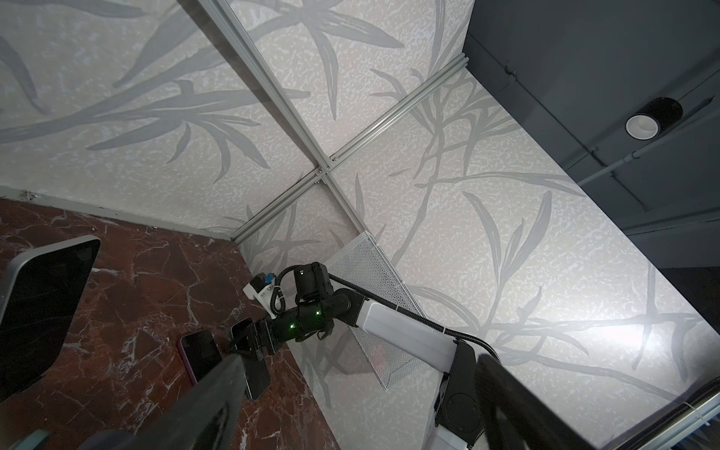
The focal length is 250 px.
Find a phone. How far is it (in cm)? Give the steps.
Position in the image: (201, 355)
Opposite edges: (183, 362), (217, 348)
Size in pixels = sqrt((217 - 183)^2 + (362 - 348)^2) = 37 px
Physical size: about 6.3 cm
Distance = focal length * physical size / size in pixels = 250 * 6.3 / 37 = 42.6 cm
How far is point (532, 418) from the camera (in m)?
0.064
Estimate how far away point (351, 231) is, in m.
0.821
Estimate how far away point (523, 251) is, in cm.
72.6
